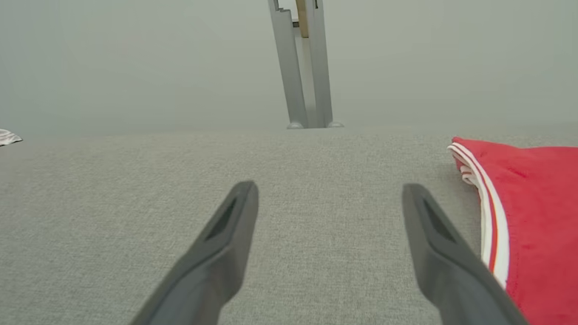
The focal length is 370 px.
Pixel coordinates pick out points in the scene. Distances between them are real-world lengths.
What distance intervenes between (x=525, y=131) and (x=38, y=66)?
37.57 inches

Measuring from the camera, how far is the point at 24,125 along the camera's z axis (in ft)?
3.073

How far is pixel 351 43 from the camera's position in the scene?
677 millimetres

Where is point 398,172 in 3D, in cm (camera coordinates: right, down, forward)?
(10.6, 1.0, 34.3)

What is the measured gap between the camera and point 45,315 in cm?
26.3

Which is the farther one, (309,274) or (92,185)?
(92,185)

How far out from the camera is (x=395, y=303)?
22.5 cm

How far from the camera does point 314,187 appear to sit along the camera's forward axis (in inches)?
13.36

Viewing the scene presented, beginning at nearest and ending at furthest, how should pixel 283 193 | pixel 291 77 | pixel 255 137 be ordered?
pixel 283 193 < pixel 255 137 < pixel 291 77

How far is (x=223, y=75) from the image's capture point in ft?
2.520

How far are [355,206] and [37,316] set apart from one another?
24.8 cm

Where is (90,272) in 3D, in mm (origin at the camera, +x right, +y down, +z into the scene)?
(-151, 85, 289)

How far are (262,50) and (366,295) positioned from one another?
587mm

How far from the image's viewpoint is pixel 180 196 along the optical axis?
36.0 cm

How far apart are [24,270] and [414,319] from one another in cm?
30.2

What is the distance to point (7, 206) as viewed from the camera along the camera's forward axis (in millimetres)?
396

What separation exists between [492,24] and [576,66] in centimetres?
17.8

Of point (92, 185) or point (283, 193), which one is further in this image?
point (92, 185)

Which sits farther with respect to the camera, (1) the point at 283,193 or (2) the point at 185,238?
(1) the point at 283,193

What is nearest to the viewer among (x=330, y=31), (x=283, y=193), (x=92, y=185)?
(x=283, y=193)

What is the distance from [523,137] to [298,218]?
0.272 metres

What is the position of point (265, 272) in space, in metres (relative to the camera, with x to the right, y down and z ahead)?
(-0.016, 0.079, 0.261)

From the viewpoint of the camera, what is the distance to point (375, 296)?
0.231 m
